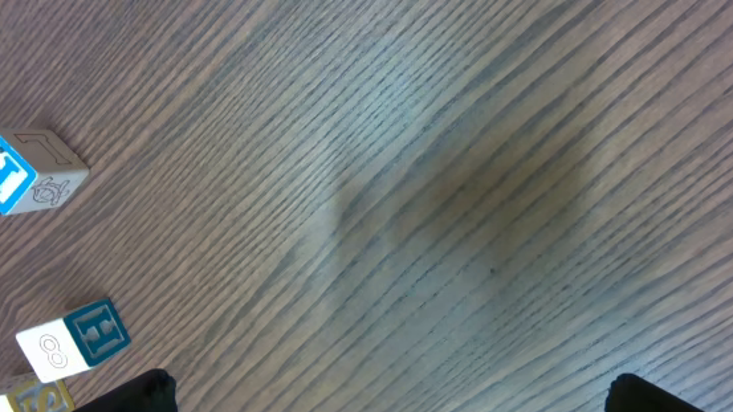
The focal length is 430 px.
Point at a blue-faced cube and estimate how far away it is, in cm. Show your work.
Pixel: (32, 170)
Endpoints: (35, 130), (35, 209)
Size in pixels = 209 − 130 = 79 px
True size ≈ 4.1 cm
Depth = focal length × true size / size in pixels = 430 × 4.1 / 79 = 22.3 cm
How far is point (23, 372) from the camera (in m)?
0.260
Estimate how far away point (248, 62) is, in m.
0.207
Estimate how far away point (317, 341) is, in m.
0.234
